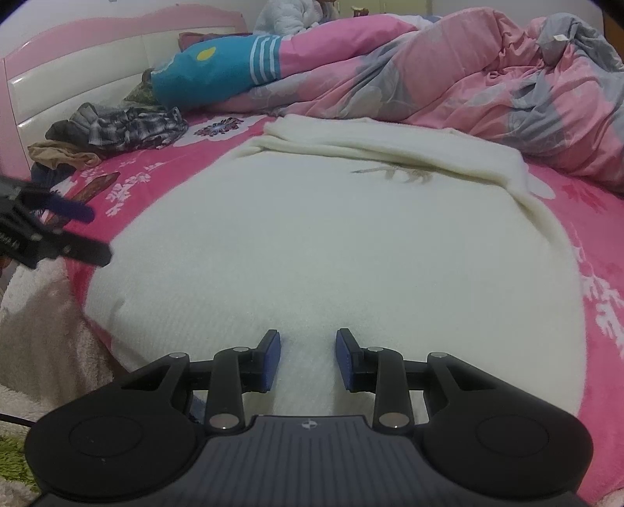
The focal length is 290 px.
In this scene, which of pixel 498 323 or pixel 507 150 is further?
pixel 507 150

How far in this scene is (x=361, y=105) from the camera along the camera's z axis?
20.90 inches

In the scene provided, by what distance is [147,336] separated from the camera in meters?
0.180

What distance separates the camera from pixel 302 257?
21.8 cm

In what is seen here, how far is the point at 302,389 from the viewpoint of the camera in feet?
0.470

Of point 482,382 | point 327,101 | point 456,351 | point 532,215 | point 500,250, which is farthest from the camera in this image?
point 327,101

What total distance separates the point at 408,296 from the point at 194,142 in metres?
0.567

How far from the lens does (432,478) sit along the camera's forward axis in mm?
39

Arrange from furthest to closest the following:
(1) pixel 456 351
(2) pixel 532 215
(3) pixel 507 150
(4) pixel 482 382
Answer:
(3) pixel 507 150
(2) pixel 532 215
(1) pixel 456 351
(4) pixel 482 382

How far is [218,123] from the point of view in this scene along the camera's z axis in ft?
2.197

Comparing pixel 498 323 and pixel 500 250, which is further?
pixel 500 250

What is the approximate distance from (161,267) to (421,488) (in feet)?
0.780

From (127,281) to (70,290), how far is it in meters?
0.158

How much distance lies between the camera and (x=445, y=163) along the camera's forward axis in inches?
12.93

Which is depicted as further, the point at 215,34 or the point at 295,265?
the point at 215,34

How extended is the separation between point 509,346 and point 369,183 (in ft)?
0.750

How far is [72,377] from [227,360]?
11.36 inches

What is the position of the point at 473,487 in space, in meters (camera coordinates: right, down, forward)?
(0.029, 0.038, 0.034)

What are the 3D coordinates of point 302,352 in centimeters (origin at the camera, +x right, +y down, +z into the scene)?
(-0.4, 4.7, 15.9)

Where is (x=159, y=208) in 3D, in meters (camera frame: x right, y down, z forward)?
(-0.174, -0.070, 0.303)

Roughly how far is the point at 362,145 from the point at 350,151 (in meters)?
0.019

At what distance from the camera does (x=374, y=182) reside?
31.1 centimetres

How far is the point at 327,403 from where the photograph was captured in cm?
13.7
